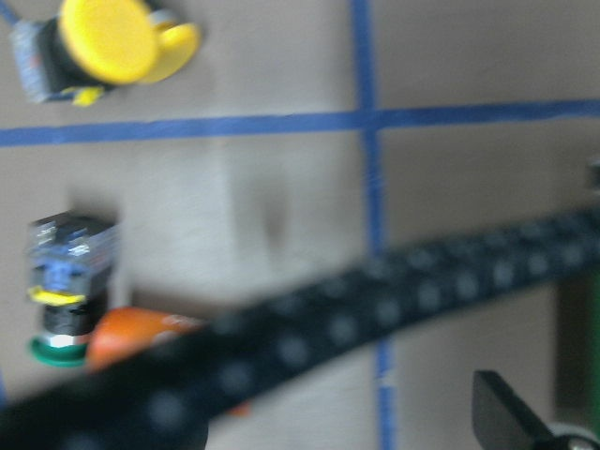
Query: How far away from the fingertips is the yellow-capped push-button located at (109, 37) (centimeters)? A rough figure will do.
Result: about 16 cm
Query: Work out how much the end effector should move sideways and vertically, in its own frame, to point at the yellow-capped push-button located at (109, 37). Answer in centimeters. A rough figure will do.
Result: left by 9 cm, then up by 13 cm
